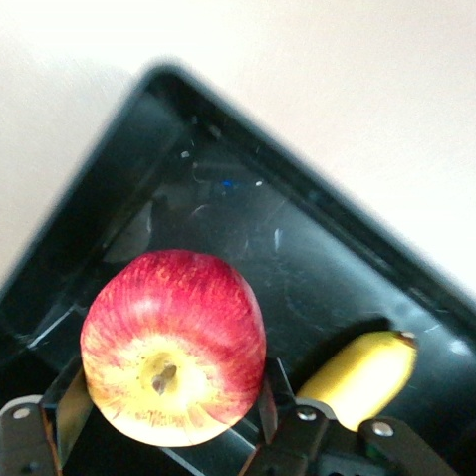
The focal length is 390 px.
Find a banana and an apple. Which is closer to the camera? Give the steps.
Banana: at (358, 381), depth ~ 24.1 cm
Apple: at (174, 347), depth ~ 13.0 cm
Comparison: 13.0 < 24.1
Closer: apple
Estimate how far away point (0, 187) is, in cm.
28.7
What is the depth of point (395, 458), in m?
0.09
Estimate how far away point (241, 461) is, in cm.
30.3
